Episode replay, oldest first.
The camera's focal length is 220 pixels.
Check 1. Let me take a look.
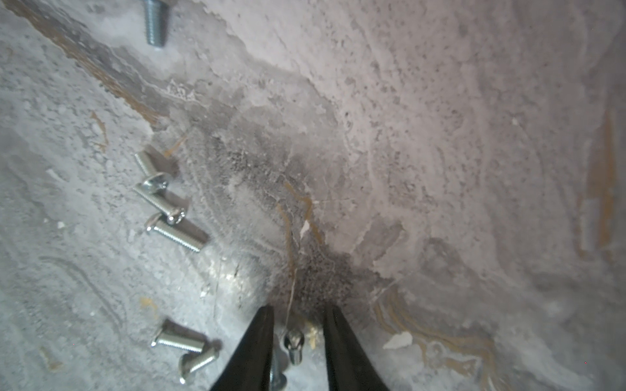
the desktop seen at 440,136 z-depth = 0.08 meters.
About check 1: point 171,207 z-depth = 0.09 meters.
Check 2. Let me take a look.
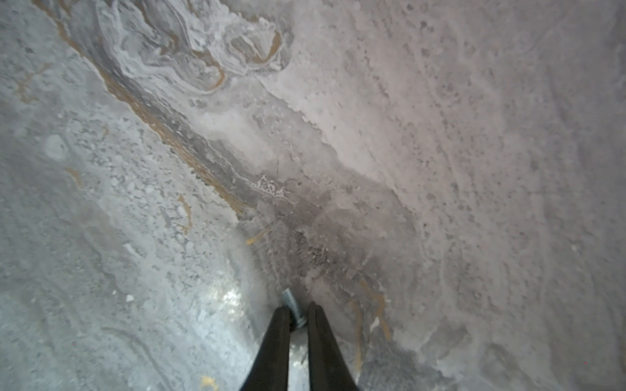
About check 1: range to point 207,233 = 0.10 meters.
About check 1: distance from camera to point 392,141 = 0.09 meters.
